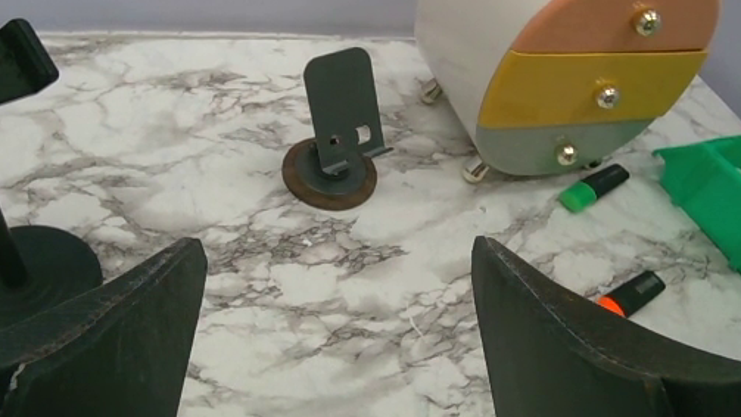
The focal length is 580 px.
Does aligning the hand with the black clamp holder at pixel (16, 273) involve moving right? no
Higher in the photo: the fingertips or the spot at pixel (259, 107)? the spot at pixel (259, 107)
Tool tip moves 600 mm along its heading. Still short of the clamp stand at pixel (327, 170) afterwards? no
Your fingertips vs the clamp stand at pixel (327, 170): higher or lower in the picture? lower
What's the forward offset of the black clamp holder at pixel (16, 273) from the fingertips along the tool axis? 128 mm
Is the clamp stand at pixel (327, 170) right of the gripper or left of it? left
